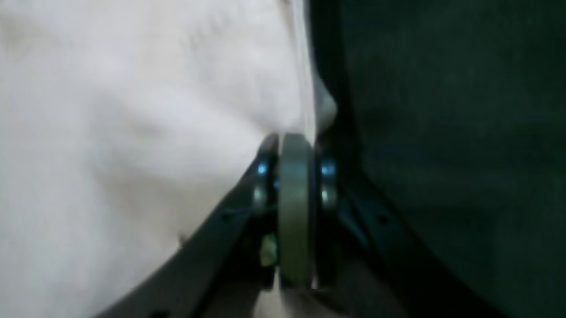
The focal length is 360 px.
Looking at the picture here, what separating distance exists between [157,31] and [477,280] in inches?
7.17

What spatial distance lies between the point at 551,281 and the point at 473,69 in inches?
3.66

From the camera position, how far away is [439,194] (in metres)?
0.151

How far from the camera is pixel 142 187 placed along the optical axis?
0.584 ft

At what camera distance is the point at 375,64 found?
0.159 metres

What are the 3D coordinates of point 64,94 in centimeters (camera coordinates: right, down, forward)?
(-11.4, -3.3, 19.8)

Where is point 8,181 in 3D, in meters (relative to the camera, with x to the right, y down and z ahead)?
(-0.156, 0.013, 0.213)

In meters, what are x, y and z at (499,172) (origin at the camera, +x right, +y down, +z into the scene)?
(0.089, 0.006, 0.143)

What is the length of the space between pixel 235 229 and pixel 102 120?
139 millimetres

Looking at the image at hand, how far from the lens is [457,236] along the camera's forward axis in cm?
14.8

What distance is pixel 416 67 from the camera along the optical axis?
0.154 m

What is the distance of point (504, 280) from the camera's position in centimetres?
14.3

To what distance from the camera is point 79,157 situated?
195mm

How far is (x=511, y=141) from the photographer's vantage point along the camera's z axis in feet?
0.465

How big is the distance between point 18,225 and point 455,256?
0.234 m

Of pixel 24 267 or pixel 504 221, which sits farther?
pixel 24 267

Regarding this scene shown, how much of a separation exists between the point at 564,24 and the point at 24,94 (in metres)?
0.260

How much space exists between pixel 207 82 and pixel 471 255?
5.40 inches

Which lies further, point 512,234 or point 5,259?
point 5,259

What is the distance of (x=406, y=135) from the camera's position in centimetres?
15.5
